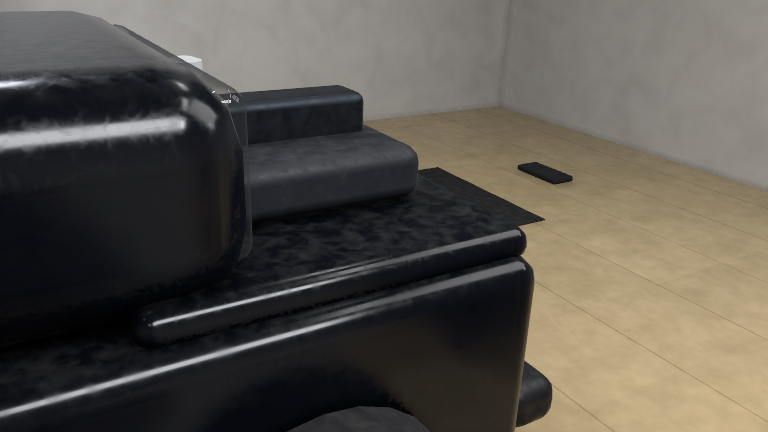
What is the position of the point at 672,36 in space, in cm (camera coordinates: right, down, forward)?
(255.3, -158.8, 578.6)

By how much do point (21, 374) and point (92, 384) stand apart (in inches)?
5.16

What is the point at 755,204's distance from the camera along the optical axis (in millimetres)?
4989

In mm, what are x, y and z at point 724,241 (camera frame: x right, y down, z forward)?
(2244, 168, 4309)

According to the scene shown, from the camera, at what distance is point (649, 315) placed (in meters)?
3.38

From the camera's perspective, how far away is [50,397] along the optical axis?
119.2 cm

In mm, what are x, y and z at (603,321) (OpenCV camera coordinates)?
(1111, 534, 3311)

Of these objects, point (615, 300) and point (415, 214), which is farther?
point (615, 300)

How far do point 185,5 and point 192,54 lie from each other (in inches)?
16.58

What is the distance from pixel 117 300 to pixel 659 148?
5.78 metres

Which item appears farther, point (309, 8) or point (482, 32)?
point (482, 32)

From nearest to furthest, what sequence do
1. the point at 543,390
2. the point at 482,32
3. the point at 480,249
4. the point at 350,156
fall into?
the point at 480,249 < the point at 350,156 < the point at 543,390 < the point at 482,32

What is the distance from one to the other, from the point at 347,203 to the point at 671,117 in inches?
196.24

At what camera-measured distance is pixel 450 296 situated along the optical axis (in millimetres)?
1618

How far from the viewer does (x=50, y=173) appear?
1.12 m

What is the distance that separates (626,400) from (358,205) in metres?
1.59

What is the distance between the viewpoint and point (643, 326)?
327.9 centimetres

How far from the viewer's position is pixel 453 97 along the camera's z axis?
7533mm

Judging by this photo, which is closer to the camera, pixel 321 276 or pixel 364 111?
pixel 321 276

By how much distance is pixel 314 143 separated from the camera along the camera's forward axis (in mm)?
1894

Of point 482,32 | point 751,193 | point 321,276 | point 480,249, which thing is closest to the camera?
point 321,276

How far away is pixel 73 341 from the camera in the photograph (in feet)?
4.35

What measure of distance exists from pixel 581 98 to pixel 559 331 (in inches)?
164.71
